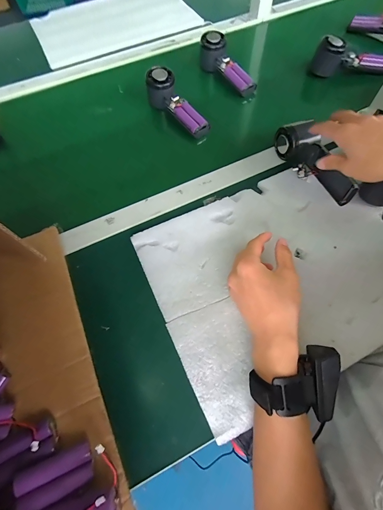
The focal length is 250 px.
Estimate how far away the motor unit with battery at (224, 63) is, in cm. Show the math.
Opposite edges: (205, 32), (248, 98)
Real size ≈ 17.1 cm
Size in pixels = √((248 − 205)² + (98 − 32)²) = 79 px
Distance = focal length × real size / size in pixels = 250 × 17.1 / 79 = 54.1 cm
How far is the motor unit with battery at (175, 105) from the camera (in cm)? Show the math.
Opposite edges: (149, 69), (199, 139)
Real size ≈ 17.0 cm
Size in pixels = √((199 − 149)² + (139 − 69)²) = 86 px
Distance = focal length × real size / size in pixels = 250 × 17.0 / 86 = 49.4 cm
